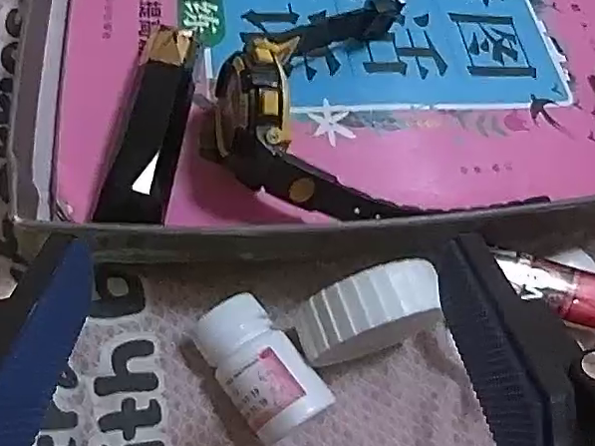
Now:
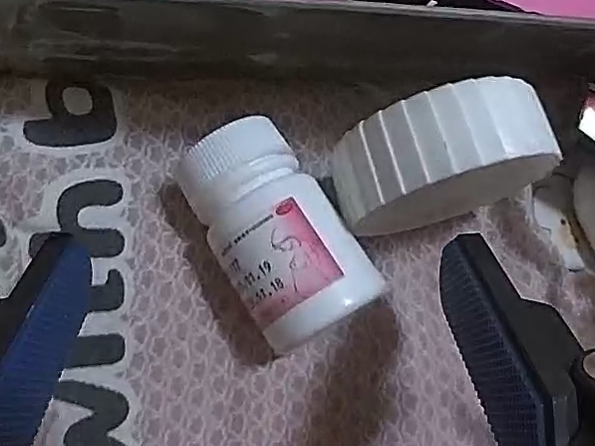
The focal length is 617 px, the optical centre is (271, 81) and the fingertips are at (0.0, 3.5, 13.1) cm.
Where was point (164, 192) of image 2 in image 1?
[182, 346]
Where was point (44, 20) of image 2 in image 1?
[99, 243]
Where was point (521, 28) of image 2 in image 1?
[422, 224]
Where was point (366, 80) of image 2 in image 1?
[319, 260]
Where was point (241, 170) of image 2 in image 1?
[235, 331]
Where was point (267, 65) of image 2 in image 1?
[249, 259]
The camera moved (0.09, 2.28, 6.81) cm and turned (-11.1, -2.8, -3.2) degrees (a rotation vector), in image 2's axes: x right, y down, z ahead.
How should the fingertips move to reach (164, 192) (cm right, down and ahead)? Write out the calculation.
Same point in image 1: (182, 346)
Lens distortion: too large to triangulate
Depth by eye ≈ 13.6 cm
Right of the camera = (x - centre x) × depth / focal length = (164 - 271) × 13.6 / 617 = -2.4 cm
Down from the camera = (y - centre y) × depth / focal length = (192 - 81) × 13.6 / 617 = 2.4 cm
Offset = (right, down, depth) - fingertips = (-2.4, 2.4, 13.6) - (0.0, 3.5, 13.1) = (-2.4, -1.1, 0.5) cm
Between the fingers? maybe
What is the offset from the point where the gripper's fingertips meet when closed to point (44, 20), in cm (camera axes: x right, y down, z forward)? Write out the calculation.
Same point in image 1: (99, 243)
Lens distortion: too large to triangulate
Depth by eye ≈ 11.6 cm
Right of the camera ≈ -4.5 cm
Down from the camera ≈ -1.2 cm
Offset = (right, down, depth) - fingertips = (-4.5, -1.2, 11.6) - (0.0, 3.5, 13.1) = (-4.5, -4.7, -1.5) cm
Between the fingers? no
